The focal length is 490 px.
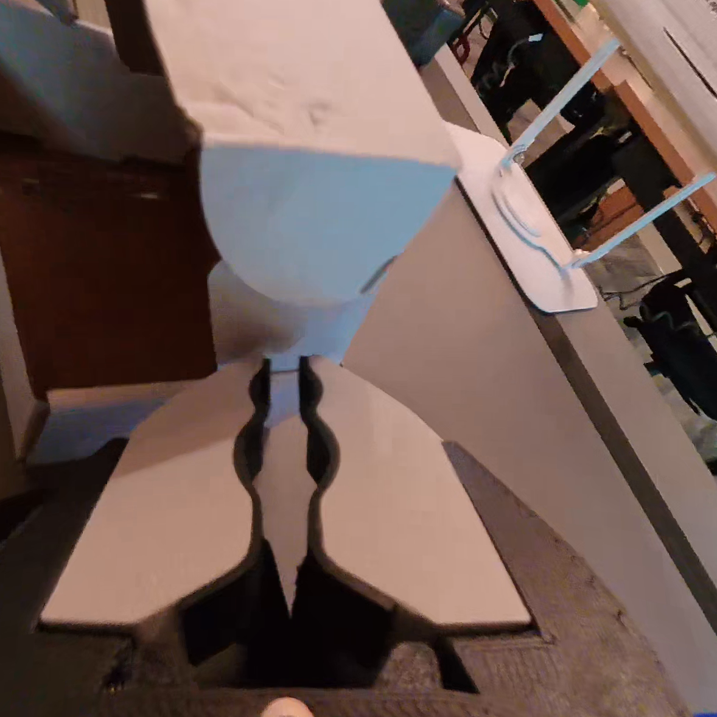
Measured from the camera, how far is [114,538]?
6.8 centimetres

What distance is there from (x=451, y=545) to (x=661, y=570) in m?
0.40

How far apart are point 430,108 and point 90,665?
104 millimetres

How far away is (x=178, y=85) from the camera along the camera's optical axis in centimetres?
7.0

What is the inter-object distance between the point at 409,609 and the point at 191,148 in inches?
9.53

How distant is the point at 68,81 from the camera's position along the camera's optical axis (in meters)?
0.19

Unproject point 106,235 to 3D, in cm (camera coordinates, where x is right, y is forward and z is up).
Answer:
(-11.2, 20.4, 5.2)

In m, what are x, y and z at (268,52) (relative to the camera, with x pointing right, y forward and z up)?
(-0.016, 0.082, 0.049)

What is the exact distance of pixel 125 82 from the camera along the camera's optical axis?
200 mm

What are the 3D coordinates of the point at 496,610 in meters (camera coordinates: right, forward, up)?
(0.018, 0.067, -0.034)

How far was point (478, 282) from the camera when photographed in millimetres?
424

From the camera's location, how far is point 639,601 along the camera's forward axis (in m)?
0.35

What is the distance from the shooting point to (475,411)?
0.33 metres

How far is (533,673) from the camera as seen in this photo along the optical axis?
0.197ft

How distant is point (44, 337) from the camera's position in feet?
0.54

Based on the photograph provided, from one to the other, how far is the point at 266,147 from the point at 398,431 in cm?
5.7
